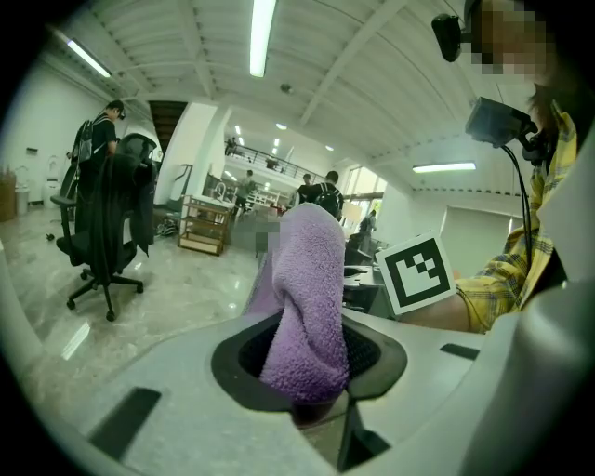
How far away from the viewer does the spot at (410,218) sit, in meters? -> Approximately 3.684 meters.
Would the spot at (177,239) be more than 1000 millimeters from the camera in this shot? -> Yep.
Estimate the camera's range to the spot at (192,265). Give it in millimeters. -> Looks like 1479 millimeters.
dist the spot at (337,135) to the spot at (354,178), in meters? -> Estimated: 3.214 meters.
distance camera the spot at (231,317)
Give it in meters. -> 1.007 meters from the camera.
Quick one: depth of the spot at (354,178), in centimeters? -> It's 546.5 centimeters away.
